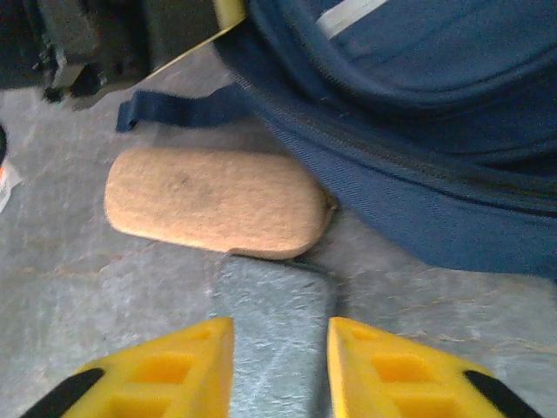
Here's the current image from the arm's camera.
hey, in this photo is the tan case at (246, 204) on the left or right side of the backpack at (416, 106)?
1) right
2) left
2
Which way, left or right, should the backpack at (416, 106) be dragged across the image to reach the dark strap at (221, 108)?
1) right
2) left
2
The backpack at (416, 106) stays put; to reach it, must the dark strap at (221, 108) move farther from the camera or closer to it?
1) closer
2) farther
1
